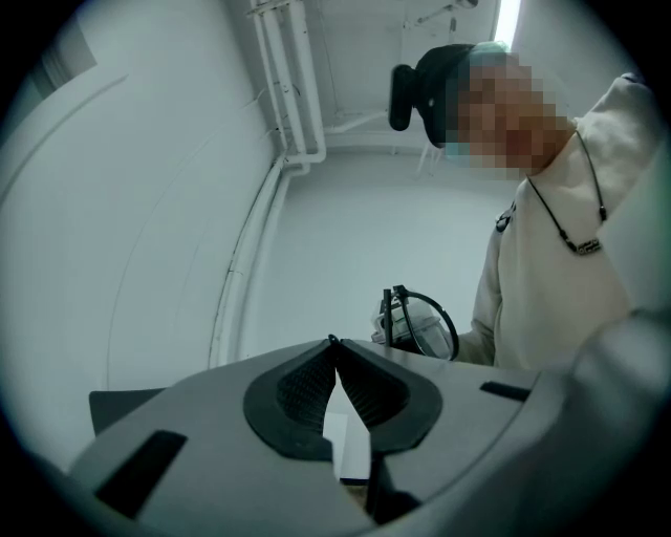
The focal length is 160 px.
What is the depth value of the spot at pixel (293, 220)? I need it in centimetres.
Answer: Roughly 137.1 centimetres.
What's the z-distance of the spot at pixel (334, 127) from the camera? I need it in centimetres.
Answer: Around 140.0 centimetres.
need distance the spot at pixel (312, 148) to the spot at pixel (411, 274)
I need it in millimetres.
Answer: About 1648 millimetres apart.
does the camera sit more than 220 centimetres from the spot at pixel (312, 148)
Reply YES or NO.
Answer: NO
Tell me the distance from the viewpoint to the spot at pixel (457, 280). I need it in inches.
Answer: The camera is 41.8 inches from the spot at pixel (457, 280).
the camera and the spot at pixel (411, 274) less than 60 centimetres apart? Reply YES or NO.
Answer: NO
